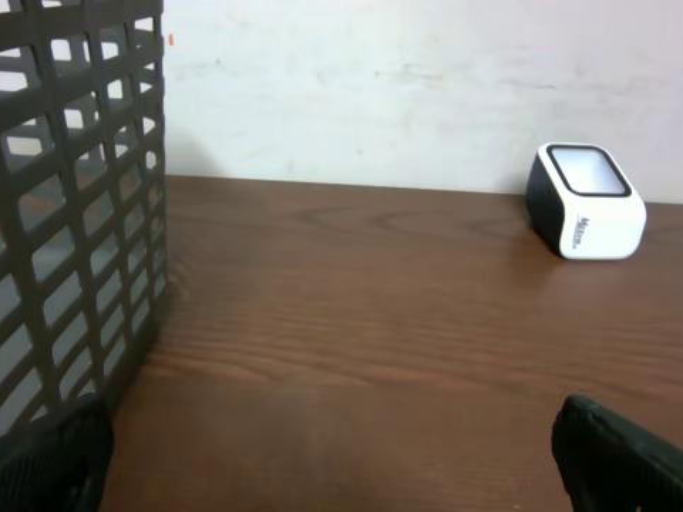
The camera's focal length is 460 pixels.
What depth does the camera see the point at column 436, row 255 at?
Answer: It's about 19 inches away.
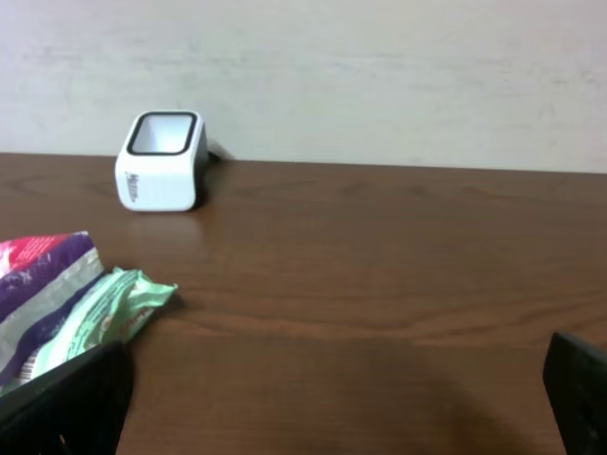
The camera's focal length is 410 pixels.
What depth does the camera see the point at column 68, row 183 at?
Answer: It's about 22 inches away.
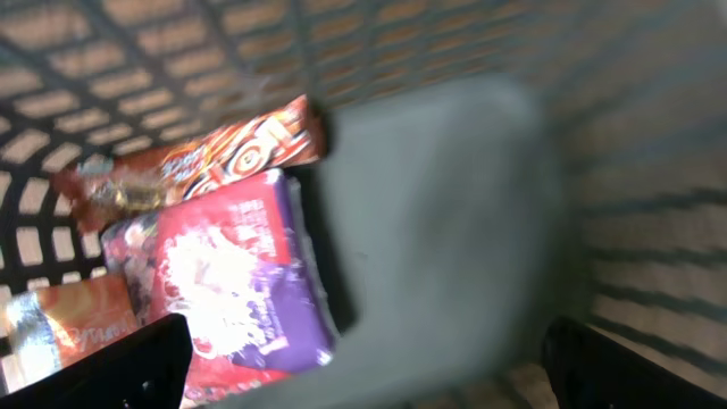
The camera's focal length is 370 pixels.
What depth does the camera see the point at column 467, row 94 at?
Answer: It's about 12 inches away.
